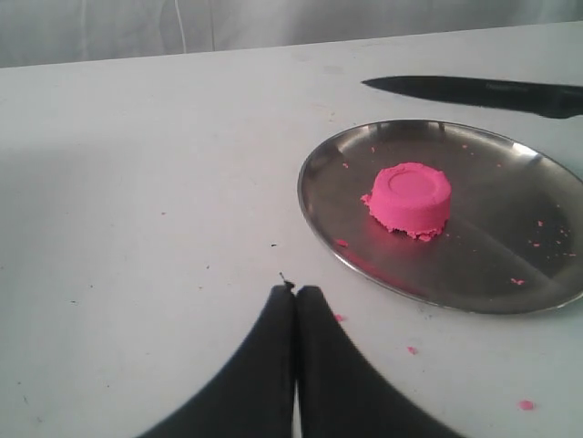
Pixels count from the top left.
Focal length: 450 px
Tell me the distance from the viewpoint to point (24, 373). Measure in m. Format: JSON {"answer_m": 0.266}
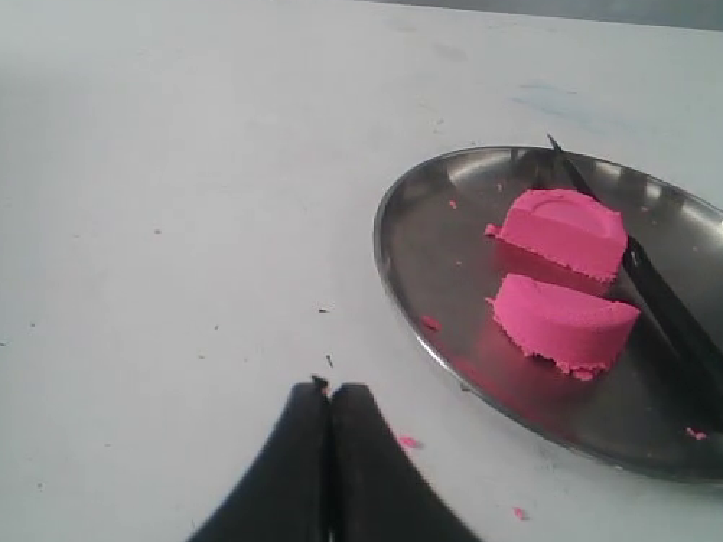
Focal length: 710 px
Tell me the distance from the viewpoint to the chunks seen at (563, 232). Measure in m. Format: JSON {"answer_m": 0.413}
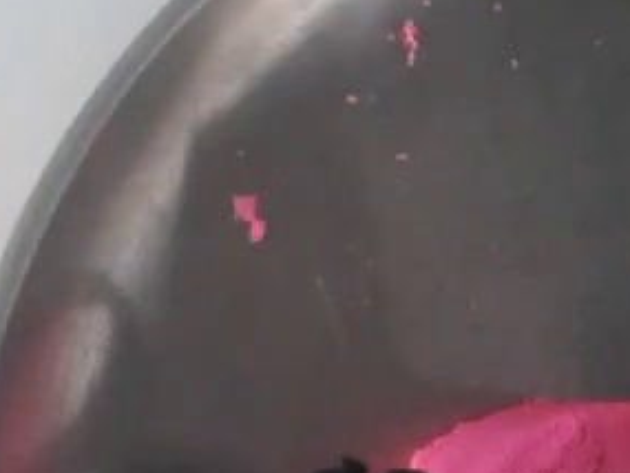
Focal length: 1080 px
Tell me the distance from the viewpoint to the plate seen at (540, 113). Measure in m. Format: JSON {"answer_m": 0.208}
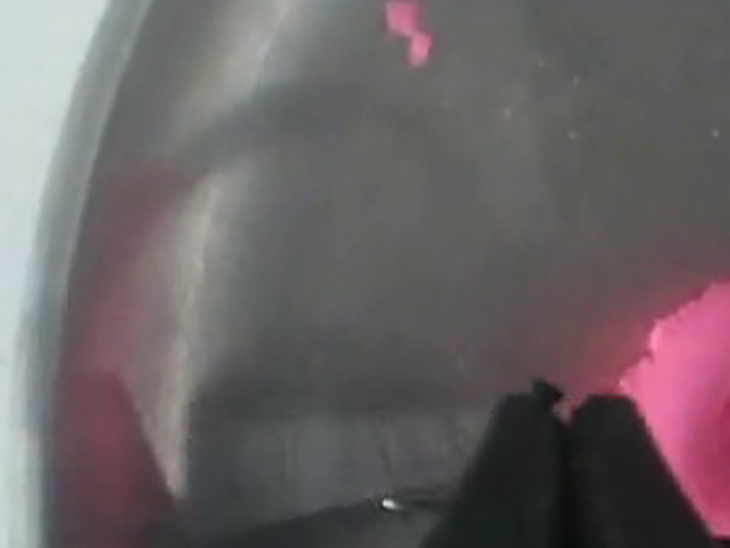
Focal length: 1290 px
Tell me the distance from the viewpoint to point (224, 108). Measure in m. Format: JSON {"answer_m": 0.154}
